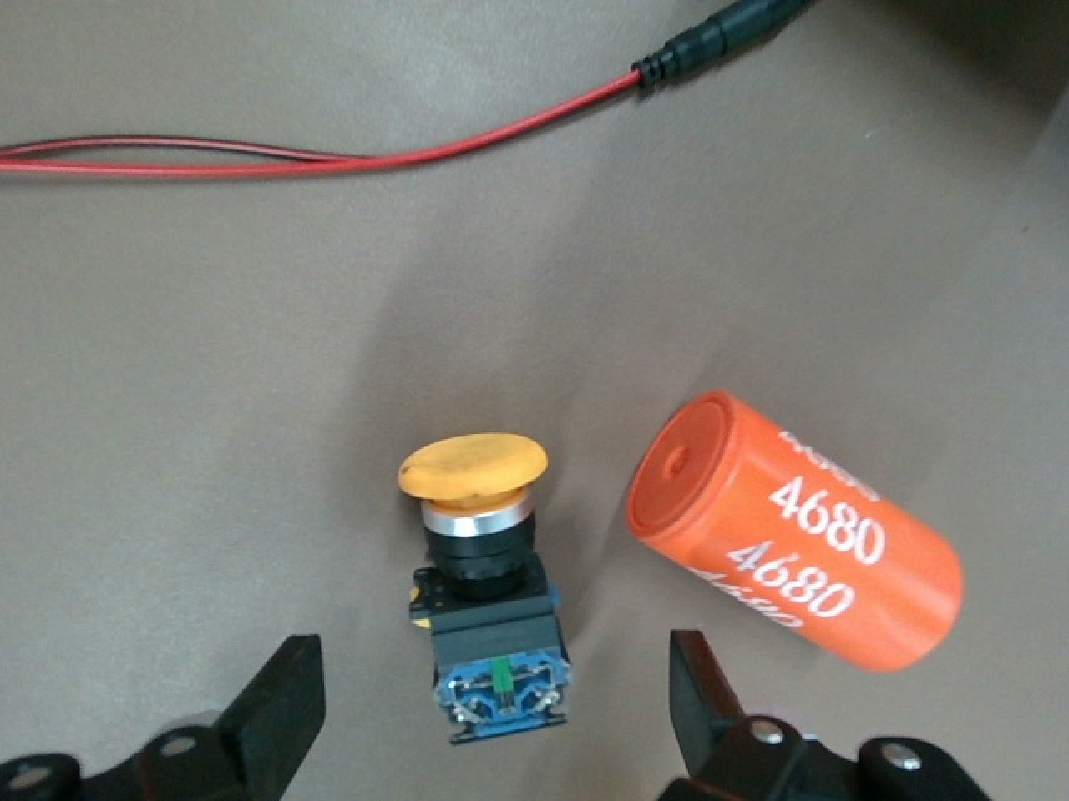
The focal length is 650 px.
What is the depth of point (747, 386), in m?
0.195
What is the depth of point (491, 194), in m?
0.176
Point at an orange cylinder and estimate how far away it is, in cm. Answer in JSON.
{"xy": [732, 499], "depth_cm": 15.2}
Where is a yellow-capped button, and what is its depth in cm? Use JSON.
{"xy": [476, 471], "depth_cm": 15.6}
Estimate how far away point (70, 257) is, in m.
0.165
